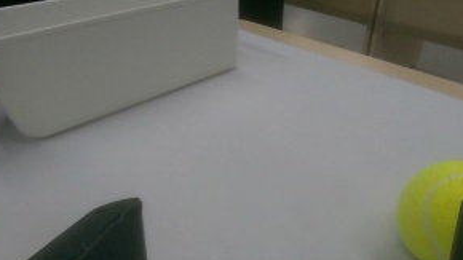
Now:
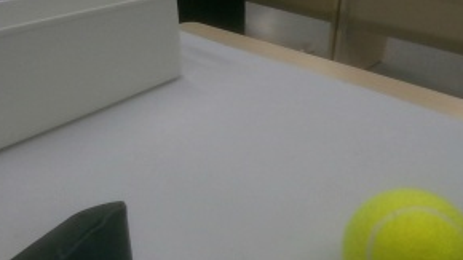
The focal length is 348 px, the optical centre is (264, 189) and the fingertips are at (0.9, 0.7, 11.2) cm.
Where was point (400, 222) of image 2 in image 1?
[454, 184]
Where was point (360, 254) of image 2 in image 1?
[416, 212]
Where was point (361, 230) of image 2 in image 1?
[418, 192]
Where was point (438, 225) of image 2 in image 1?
out of view
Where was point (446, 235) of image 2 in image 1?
out of view
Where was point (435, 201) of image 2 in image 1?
out of view
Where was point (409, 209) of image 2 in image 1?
out of view
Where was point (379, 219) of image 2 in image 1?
[435, 182]
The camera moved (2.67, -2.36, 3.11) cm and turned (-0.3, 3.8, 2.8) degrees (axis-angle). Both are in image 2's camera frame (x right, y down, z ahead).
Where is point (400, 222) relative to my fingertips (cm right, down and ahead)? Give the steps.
In image 1: (454, 184)
Lens distortion: small
Without the rotation = (454, 184) rotated by (0.3, -3.8, -2.8) degrees = (425, 174)
Shift in y = 174 − 222 = -48 px
Pixels from centre = 174 − 189 = -15 px
Depth = (focal length × move down − pixels from centre × move ahead) ÷ shift = (348 × (-2.36) − (-15) × 3.11) ÷ (-48) = (-821.28 − (-46.65)) ÷ (-48) = -774.63 ÷ (-48) = 16.1 cm
Right of the camera = (x − centre x) × depth ÷ focal length = (400 − 264) × 16.1 ÷ 348 = 6.3 cm
Down from the camera = (y − centre y) × depth ÷ focal length = (222 − 189) × 16.1 ÷ 348 = 1.5 cm
Offset = (right, down, depth) − fingertips = (6.3, 1.5, 16.1) − (0.9, 0.7, 11.2) = (5.4, 0.8, 4.9) cm
Would closing now pinch that exact spot? no
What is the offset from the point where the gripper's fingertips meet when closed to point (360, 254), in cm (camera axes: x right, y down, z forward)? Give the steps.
In image 1: (416, 212)
Lens distortion: small
Without the rotation = (416, 212) rotated by (0.3, -3.8, -2.8) degrees = (390, 203)
Shift in y = 203 − 254 = -51 px
Pixels from centre = 203 − 189 = 14 px
Depth = (focal length × move down − pixels from centre × move ahead) ÷ shift = (348 × (-2.36) − 14 × 3.11) ÷ (-51) = (-821.28 − 43.54) ÷ (-51) = -864.82 ÷ (-51) = 17.0 cm
Right of the camera = (x − centre x) × depth ÷ focal length = (360 − 264) × 17.0 ÷ 348 = 4.7 cm
Down from the camera = (y − centre y) × depth ÷ focal length = (254 − 189) × 17.0 ÷ 348 = 3.2 cm
Offset = (right, down, depth) − fingertips = (4.7, 3.2, 17.0) − (0.9, 0.7, 11.2) = (3.8, 2.5, 5.8) cm
Would closing now pinch that exact spot? no
